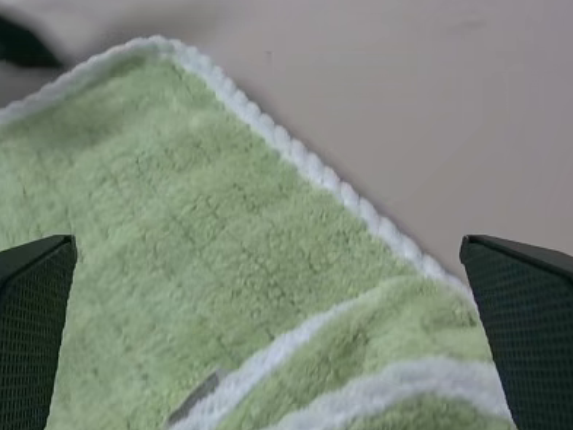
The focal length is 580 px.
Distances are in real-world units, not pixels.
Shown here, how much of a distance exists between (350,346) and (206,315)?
47 millimetres

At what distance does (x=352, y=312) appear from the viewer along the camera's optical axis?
0.16 m

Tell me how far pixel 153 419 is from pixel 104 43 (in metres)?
0.22

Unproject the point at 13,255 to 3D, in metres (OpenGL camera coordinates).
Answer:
(-0.042, -0.006, -0.083)

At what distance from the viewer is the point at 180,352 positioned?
0.17 meters

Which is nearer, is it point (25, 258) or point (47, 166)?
point (25, 258)

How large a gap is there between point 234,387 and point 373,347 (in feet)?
0.13

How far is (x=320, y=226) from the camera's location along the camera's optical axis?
194mm

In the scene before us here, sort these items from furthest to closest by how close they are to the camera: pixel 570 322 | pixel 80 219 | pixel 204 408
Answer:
1. pixel 80 219
2. pixel 204 408
3. pixel 570 322

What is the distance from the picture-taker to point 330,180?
0.21 m

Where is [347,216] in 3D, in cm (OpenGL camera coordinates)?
(2.0, 0.0, -19.6)

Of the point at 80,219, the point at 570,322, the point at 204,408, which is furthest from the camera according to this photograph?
the point at 80,219

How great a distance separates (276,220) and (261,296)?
30 millimetres

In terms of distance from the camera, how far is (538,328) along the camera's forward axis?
0.278 ft

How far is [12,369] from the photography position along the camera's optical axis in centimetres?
6.9

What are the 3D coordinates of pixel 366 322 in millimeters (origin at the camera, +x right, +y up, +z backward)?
(21, -29, -160)

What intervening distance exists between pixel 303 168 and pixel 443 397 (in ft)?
0.33

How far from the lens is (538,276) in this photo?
0.09 m

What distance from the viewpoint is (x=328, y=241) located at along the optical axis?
0.623 ft

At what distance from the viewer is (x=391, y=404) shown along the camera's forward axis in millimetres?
136

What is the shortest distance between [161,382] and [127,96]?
0.15m
